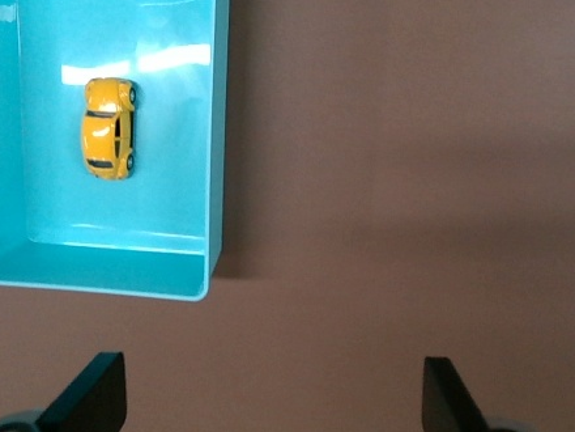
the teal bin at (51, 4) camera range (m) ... 0.513
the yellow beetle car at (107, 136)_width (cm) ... 4.8
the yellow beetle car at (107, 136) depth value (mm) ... 503
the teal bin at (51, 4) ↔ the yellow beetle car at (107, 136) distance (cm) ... 15.0
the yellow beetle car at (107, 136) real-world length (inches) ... 4.0
